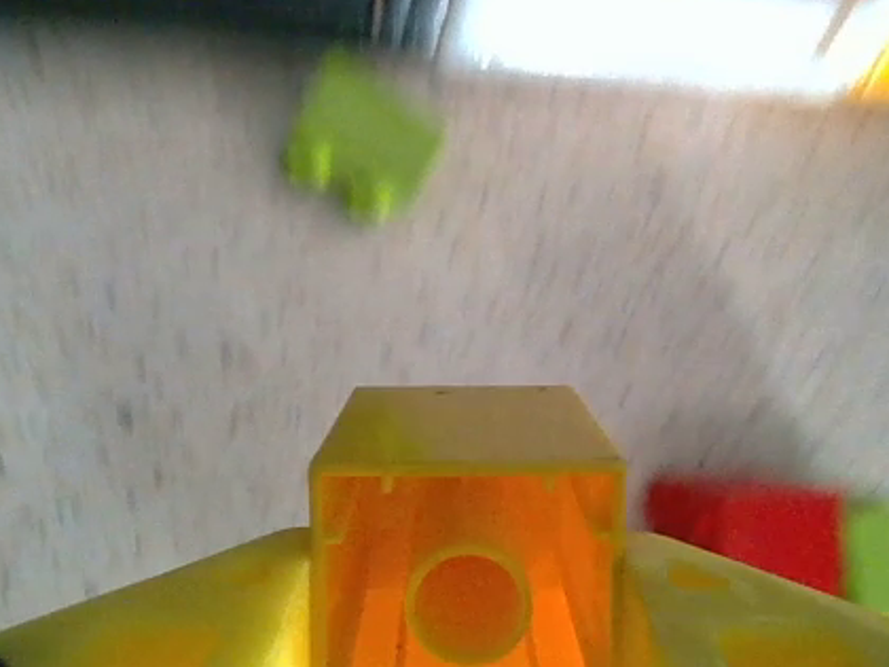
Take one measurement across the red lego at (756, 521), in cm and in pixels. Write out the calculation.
Actual span: about 5.1 cm
Edge pixels: (649, 491), (840, 546)
Apparent span = sqrt((840 - 649)^2 + (546 - 491)^2) = 199 px
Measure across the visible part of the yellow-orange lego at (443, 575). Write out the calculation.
Actual span: about 3.0 cm
Edge pixels: (314, 575), (612, 575)
Apparent span = 612 - 314 = 298 px
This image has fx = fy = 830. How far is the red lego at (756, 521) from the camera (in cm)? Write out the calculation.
Depth = focal length * actual span / apparent span = 830 * 5.1 / 199 = 21.3 cm
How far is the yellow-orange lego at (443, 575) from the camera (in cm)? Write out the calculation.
Depth = focal length * actual span / apparent span = 830 * 3.0 / 298 = 8.4 cm
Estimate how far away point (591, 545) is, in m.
0.084
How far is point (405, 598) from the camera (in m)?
0.085
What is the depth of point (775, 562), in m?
0.209
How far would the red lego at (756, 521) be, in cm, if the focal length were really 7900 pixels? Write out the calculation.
Depth = focal length * actual span / apparent span = 7900 * 5.1 / 199 = 202.5 cm
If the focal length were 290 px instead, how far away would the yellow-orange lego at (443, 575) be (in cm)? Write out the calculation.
Depth = focal length * actual span / apparent span = 290 * 3.0 / 298 = 2.9 cm
